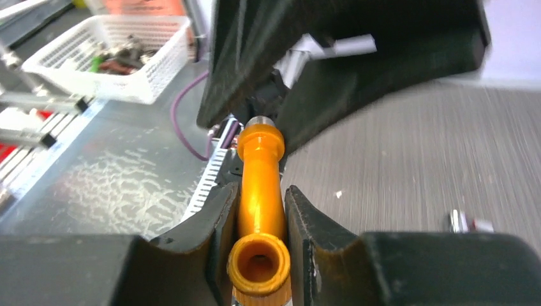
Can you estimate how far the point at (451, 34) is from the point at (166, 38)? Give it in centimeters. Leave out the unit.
76.4
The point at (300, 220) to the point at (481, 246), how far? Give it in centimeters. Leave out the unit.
6.3
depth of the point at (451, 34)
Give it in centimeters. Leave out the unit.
12.1
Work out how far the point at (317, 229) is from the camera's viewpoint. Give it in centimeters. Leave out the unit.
8.4
